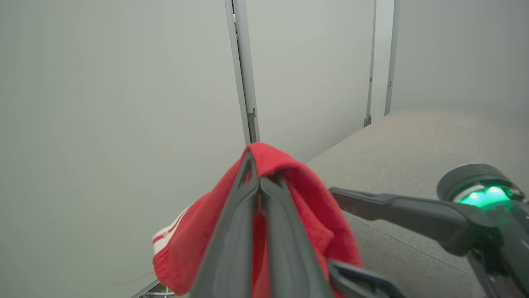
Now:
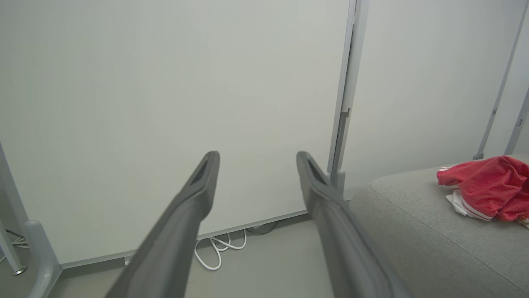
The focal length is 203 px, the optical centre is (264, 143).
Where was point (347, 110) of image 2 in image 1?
[252, 110]
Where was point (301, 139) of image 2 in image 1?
[216, 152]
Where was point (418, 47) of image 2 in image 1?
[302, 37]
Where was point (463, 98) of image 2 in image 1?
[347, 75]
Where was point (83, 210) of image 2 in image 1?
out of view
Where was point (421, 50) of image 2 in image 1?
[304, 39]
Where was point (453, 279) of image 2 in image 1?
[372, 256]
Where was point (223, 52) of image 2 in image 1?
[77, 77]
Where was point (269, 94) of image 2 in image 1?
[160, 114]
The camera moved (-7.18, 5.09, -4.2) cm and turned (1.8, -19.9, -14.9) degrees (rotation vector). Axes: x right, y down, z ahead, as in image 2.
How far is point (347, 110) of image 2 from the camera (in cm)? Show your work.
Same point in image 1: (252, 110)
Lens distortion: small
Without the rotation = (252, 110) rotated by (-1.8, 19.9, 14.9) degrees = (332, 122)
Parallax in x = 332 - 347 = -15 px
Pixels from centre = 332 - 264 = 68 px
Depth = (focal length × move right - pixels from centre × move ahead) / parallax = (203 × (-7.18) - 68 × (-4.2)) / (-15) = (-1457.54 - (-285.6)) / (-15) = -1171.94 / (-15) = 78.1 cm
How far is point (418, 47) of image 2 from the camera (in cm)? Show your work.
Same point in image 1: (302, 37)
Lens distortion: small
Without the rotation = (302, 37) rotated by (-1.8, 19.9, 14.9) degrees = (413, 53)
Parallax in y = 53 - 47 = 6 px, too small to triangulate
Depth by eye ≈ 79.4 cm
